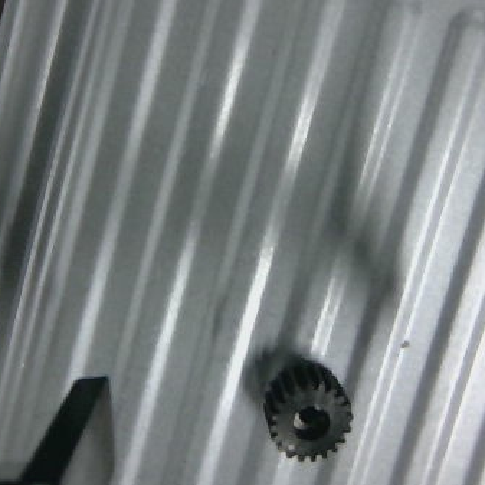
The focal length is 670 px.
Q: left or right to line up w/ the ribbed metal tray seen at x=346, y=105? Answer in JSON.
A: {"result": "right"}
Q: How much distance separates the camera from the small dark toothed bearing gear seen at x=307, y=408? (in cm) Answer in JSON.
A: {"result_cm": 17}
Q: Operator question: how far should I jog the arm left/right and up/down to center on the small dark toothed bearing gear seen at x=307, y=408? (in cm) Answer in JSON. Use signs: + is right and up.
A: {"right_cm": 0, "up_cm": -1}
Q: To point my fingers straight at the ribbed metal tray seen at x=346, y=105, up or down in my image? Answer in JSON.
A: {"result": "up"}
